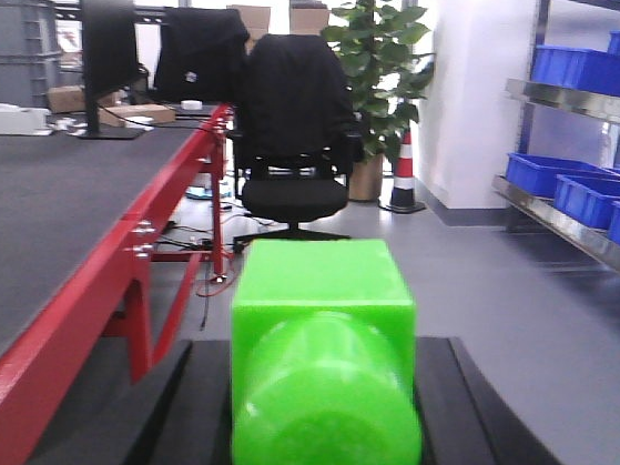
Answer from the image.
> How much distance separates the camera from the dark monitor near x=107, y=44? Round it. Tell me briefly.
Around 164 centimetres.
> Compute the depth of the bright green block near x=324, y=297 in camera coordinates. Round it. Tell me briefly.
About 9 centimetres.
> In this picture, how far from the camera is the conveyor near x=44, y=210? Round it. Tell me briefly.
Around 112 centimetres.
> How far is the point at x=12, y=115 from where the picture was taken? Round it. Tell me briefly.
178 centimetres.
